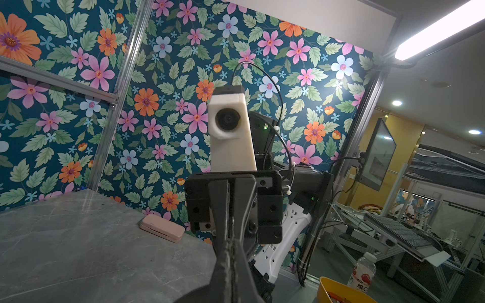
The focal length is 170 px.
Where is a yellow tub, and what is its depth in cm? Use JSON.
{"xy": [342, 292], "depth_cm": 67.5}
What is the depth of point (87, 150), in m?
0.736
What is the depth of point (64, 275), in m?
0.403
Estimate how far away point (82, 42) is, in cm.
56.8
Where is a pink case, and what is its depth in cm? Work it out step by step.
Pixel: (157, 225)
Edge pixels: (142, 219), (182, 235)
Span in pixels = √((182 − 142)² + (235 − 219)²) = 43 px
True span ≈ 16.4 cm
Depth = focal length × true span ÷ span in pixels = 170 × 16.4 ÷ 43 = 64.8 cm
